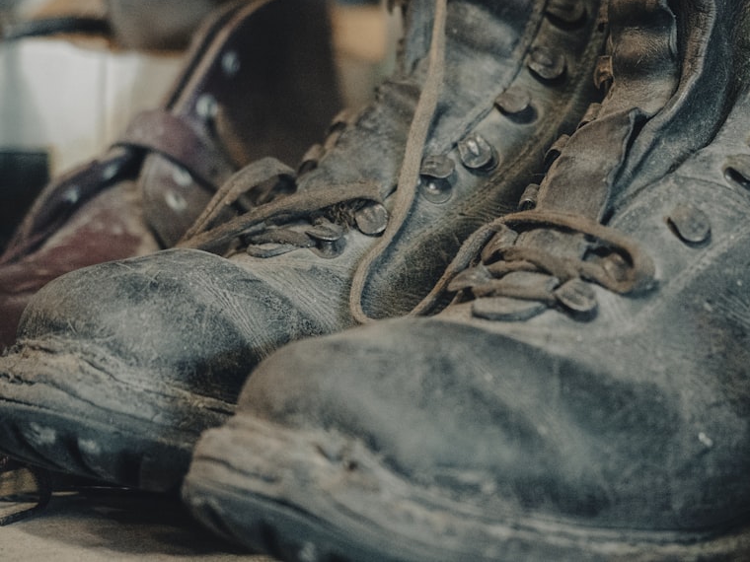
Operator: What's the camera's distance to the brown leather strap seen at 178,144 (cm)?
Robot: 75.0 centimetres
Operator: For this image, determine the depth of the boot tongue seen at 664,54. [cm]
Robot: 56.2 centimetres
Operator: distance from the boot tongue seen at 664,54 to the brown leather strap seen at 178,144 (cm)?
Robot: 26.8 centimetres
